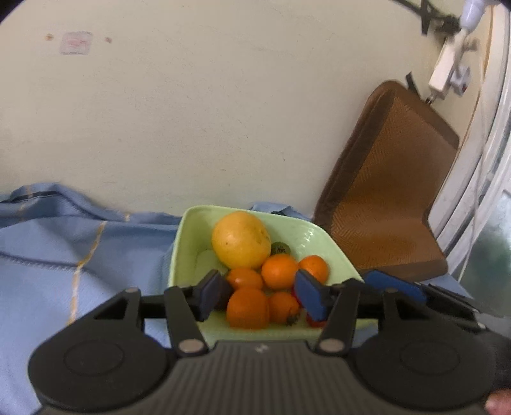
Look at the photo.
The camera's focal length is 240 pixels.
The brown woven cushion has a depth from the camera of 34.3 cm.
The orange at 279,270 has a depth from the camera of 22.8 cm.
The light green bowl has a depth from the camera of 23.8 cm.
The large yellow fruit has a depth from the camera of 23.2 cm.
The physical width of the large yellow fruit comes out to 6.1 cm.
